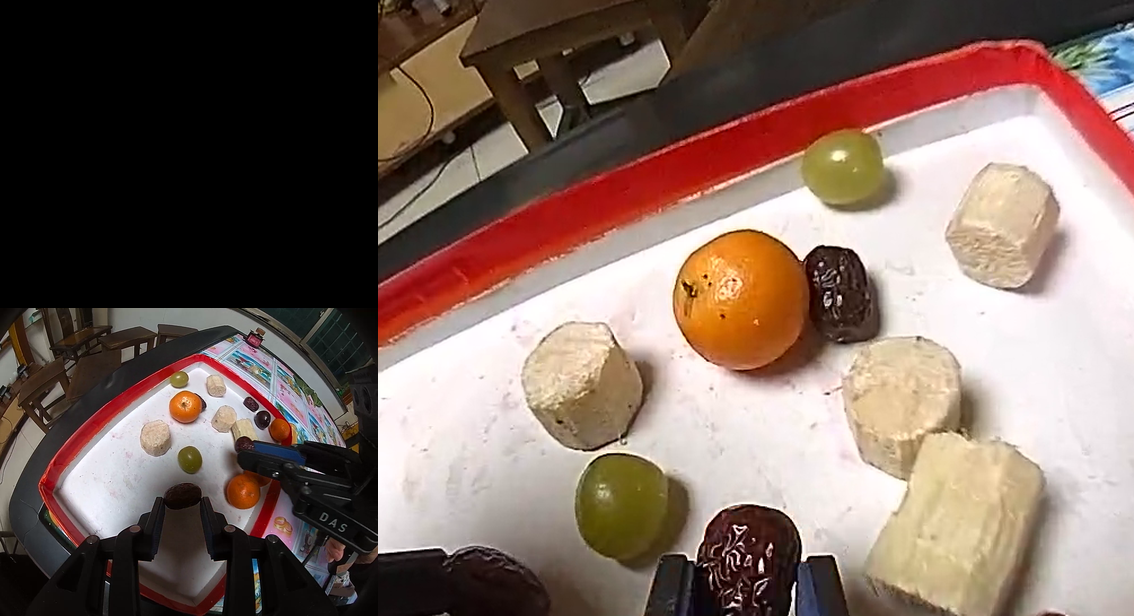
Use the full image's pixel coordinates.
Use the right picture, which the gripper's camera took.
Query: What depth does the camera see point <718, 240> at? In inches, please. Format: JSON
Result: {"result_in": 7.1}
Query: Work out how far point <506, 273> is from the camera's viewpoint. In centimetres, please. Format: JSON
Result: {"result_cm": 22.5}
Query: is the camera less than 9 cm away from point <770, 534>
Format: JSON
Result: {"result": false}
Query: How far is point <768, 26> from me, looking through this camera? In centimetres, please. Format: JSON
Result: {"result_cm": 78.1}
